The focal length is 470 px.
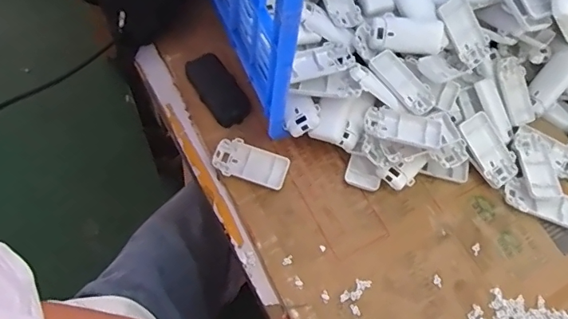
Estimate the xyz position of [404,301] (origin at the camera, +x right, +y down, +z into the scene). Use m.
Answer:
(0.140, 0.166, 0.550)

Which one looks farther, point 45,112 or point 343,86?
point 45,112

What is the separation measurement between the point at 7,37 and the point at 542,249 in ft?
5.446

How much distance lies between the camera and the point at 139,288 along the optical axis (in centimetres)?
61.9

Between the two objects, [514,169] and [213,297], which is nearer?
[514,169]

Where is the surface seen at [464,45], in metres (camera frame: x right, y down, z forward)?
(0.243, -0.154, 0.634)

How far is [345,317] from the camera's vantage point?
1.784 ft

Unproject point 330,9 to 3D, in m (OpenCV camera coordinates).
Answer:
(0.060, -0.193, 0.606)

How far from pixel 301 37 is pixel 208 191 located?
0.744 ft

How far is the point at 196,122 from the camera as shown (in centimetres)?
63.7

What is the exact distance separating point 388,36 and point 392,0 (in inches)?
2.16

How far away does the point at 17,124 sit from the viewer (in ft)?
4.188

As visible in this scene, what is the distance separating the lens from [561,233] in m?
0.598

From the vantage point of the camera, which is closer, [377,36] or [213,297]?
[377,36]

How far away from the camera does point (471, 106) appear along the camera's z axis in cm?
63.9

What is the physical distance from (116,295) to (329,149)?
0.341 metres

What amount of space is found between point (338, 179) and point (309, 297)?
0.509ft

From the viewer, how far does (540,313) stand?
550mm

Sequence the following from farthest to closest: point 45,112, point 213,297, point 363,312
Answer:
point 45,112 > point 213,297 > point 363,312

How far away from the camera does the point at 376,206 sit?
0.603 m

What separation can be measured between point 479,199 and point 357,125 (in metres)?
0.189

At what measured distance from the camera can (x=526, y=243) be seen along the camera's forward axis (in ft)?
1.936

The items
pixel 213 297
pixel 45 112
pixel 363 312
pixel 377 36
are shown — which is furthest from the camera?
pixel 45 112
